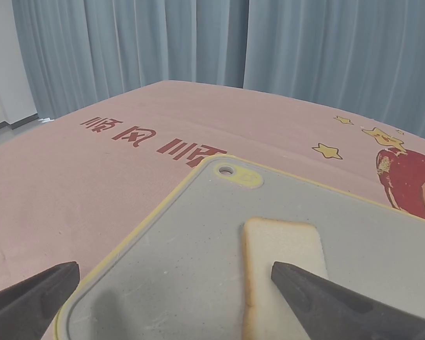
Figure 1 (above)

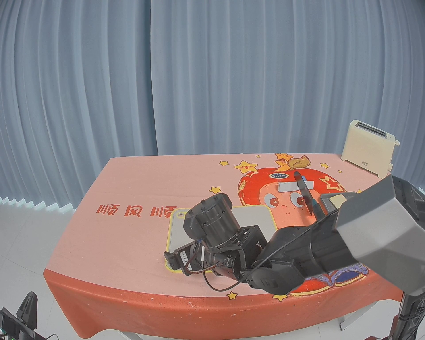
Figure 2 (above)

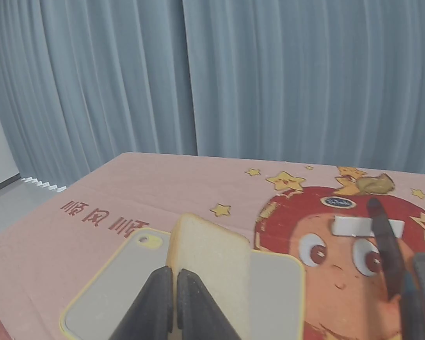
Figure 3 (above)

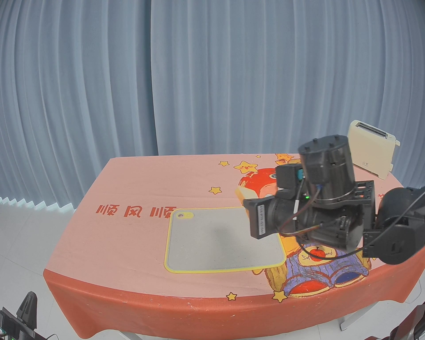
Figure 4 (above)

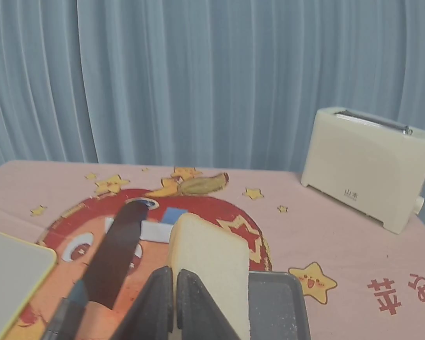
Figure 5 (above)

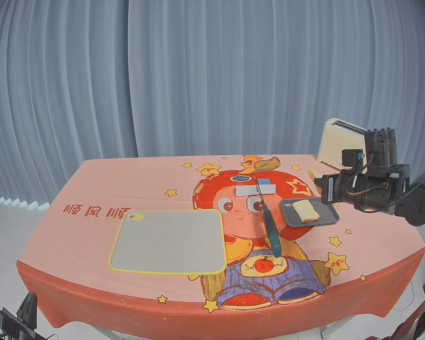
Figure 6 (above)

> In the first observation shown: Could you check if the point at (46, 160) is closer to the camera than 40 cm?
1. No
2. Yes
2
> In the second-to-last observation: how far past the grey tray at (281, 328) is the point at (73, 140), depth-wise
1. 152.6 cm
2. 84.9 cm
2
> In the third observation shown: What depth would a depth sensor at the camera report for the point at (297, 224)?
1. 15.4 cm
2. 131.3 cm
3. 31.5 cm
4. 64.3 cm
3
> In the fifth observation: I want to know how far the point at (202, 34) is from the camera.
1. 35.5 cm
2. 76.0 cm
2
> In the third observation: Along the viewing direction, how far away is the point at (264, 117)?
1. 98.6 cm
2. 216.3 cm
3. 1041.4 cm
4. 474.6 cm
1
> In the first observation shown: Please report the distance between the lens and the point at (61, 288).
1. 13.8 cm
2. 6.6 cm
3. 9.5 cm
2
